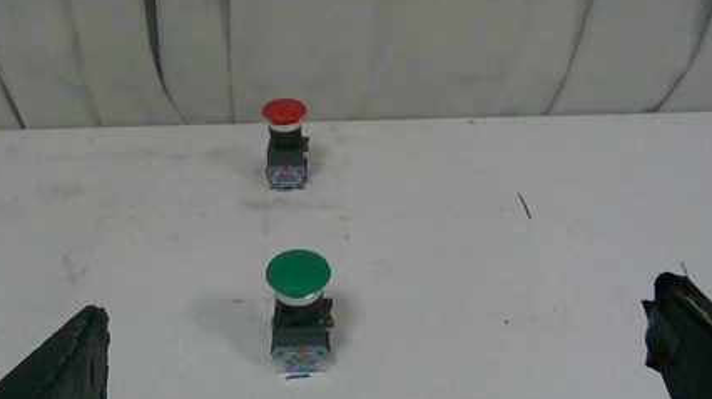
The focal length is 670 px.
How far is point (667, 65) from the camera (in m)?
0.668
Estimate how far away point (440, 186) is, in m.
0.600
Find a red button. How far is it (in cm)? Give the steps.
Position in the image: (283, 111)
Edges: (263, 111), (305, 111)
Size in pixels = 305 - 263 = 42 px
Real size ≈ 3.6 cm
Distance from the camera = focal length · real size / size in pixels = 670 · 3.6 / 42 = 57.4 cm
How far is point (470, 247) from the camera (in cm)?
52.5
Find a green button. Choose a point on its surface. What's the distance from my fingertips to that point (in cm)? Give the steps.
Where the fingertips would meet: pixel (352, 309), depth ≈ 10.0 cm
Green button: pixel (296, 272), depth ≈ 38.3 cm
Forward = object depth - fingertip depth = 38.3 - 10.0 = 28.3 cm
Right of the fingertips ≈ -1.0 cm
Down from the fingertips ≈ 4.2 cm
Total distance = √(forward² + right² + down²) = √(28.3² + (-1.0)² + 4.2²) = 28.6 cm
